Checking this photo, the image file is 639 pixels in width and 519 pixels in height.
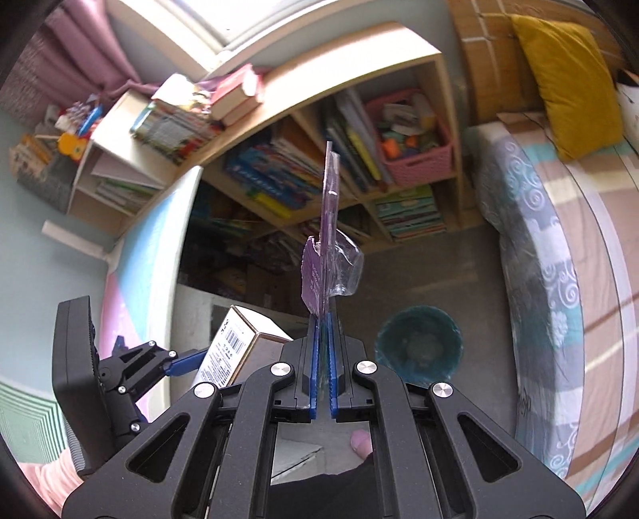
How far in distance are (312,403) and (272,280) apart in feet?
3.27

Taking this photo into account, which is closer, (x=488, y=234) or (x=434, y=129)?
(x=434, y=129)

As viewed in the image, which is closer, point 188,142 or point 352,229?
point 188,142

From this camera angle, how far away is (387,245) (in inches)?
39.11

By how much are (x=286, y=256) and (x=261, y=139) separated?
0.58m

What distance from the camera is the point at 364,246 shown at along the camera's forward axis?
103.8cm

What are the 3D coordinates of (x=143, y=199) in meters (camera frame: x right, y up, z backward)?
(-0.562, 0.191, -0.604)

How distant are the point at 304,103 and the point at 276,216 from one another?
430 mm

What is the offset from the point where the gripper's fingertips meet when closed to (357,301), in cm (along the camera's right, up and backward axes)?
(14.2, -13.3, -85.8)

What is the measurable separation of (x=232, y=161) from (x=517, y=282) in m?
0.82

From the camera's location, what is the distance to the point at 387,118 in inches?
22.70

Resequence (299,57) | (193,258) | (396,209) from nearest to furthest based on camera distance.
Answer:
(299,57) → (396,209) → (193,258)

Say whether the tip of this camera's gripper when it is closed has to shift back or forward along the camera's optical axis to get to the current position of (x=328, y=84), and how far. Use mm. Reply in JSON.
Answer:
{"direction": "forward", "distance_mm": 230}

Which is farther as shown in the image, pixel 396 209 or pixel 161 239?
pixel 396 209

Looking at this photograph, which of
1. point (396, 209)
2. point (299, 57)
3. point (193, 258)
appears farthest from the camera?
point (193, 258)

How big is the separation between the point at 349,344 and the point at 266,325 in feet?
0.35

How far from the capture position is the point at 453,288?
819 millimetres

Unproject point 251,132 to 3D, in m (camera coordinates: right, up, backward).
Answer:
(-0.144, 0.260, -0.437)

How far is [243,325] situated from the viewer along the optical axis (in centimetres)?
17.5

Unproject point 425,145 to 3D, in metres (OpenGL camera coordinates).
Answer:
(0.259, 0.290, -0.531)

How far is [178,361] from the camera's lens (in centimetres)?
17.1

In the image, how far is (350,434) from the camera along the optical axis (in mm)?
794

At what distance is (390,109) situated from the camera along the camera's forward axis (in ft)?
1.91

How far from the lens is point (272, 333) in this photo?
0.17 meters

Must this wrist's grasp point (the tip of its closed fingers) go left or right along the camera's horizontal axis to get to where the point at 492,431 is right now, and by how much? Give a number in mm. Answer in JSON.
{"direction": "right", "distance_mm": 46}

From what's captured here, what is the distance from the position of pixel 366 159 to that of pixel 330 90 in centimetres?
20.9

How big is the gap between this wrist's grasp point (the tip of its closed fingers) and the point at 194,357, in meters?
0.13
